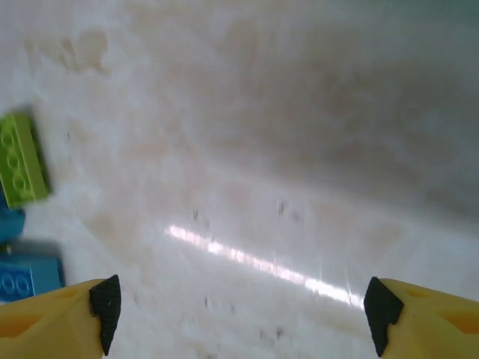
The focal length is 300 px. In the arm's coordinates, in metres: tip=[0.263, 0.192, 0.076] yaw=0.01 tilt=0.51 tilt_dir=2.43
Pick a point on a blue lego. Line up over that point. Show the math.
Blue lego: pixel (27, 274)
Going straight down, the gripper lands at: (289, 235)
Error right in the picture ≈ -0.180 m
Error up in the picture ≈ -0.043 m
Picture right, in the arm's axes = (cos(yaw), sin(yaw)) = (cos(0.01), sin(0.01)) = (1.000, 0.010)
Picture up, in the arm's axes = (-sin(yaw), cos(yaw)) = (-0.010, 1.000)
Move = error right * picture right + error up * picture up = -0.180 * (1.000, 0.010) + (-0.043) * (-0.010, 1.000) = (-0.180, -0.045) m
New position = tip + move = (0.263, 0.192) + (-0.180, -0.045) = (0.083, 0.147) m
Length of the move = sqrt((-0.180)^2 + (-0.045)^2) = 0.186 m
Lined up already (within 0.02 m)? 0.186 >= 0.02, so no
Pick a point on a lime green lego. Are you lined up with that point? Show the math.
Lime green lego: pixel (22, 179)
Going straight down, the gripper lands at: (289, 235)
Error right in the picture ≈ -0.191 m
Error up in the picture ≈ 0.024 m
Picture right, in the arm's axes = (cos(yaw), sin(yaw)) = (cos(0.01), sin(0.01)) = (1.000, 0.010)
Picture up, in the arm's axes = (-sin(yaw), cos(yaw)) = (-0.010, 1.000)
Move = error right * picture right + error up * picture up = -0.191 * (1.000, 0.010) + 0.024 * (-0.010, 1.000) = (-0.191, 0.022) m
New position = tip + move = (0.263, 0.192) + (-0.191, 0.022) = (0.072, 0.214) m
Length of the move = sqrt((-0.191)^2 + 0.022^2) = 0.192 m
Lined up (within 0.02 m)? 0.192 >= 0.02, so no
